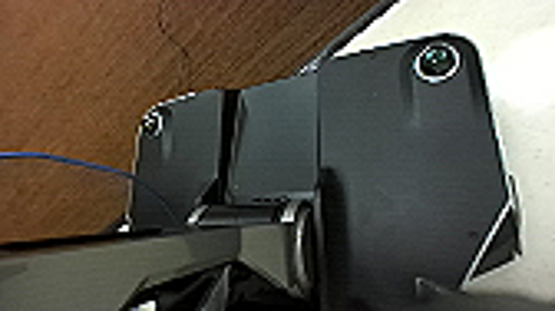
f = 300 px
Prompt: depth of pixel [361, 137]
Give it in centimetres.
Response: Roughly 44 cm.

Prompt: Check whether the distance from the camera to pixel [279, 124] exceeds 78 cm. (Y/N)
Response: N

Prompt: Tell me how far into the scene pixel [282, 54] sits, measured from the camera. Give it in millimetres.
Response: Looks like 831 mm.

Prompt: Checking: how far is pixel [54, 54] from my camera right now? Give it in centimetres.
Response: Roughly 128 cm.

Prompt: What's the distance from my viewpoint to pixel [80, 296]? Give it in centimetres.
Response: Looks like 17 cm.

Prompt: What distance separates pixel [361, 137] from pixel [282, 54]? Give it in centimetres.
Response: approx 48 cm

